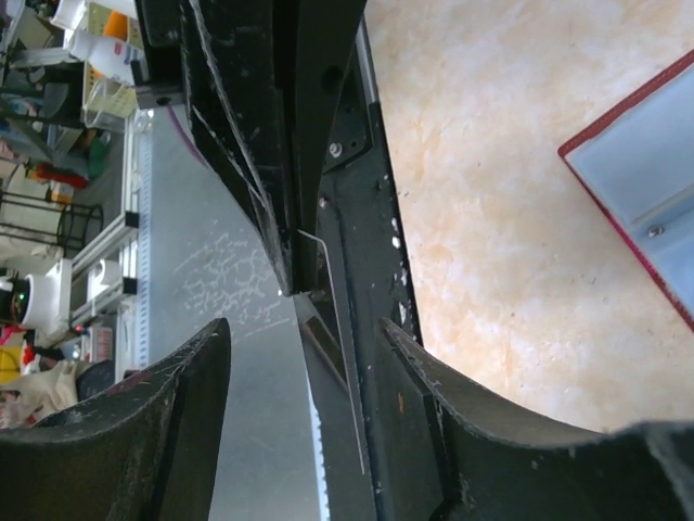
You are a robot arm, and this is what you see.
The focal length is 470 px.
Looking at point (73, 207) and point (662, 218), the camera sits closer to point (662, 218).
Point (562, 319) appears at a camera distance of 12.2 inches.
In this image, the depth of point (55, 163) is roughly 127.6 inches.
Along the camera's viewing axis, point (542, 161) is 13.3 inches out.
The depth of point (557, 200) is 12.8 inches.
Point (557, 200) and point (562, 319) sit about 3.1 inches from each other.
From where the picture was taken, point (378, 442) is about 15.1 inches away.
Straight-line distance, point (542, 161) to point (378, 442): 9.8 inches.
